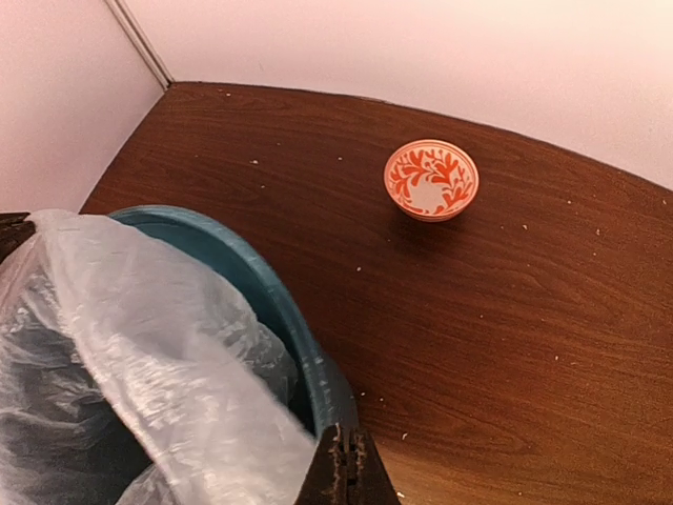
Out of the bag at pixel <137, 337> and the small red-patterned bowl at pixel <431, 180>, the one further from the camera is the small red-patterned bowl.
Of the spot at <456, 460> and the spot at <350, 225>, the one with the larger depth is the spot at <350, 225>.
The camera sees the spot at <297, 234> at a depth of 47.7 cm.
From the lens, the spot at <249, 174> is about 53.8 cm away.
The depth of the spot at <432, 422> is 35.1 cm.
Ranking the spot at <207, 55> and the spot at <596, 260> by depth, the farther comes out as the spot at <207, 55>.
The direct distance between the spot at <596, 260> and the bag at pixel <137, 337> works out to 49.4 cm.
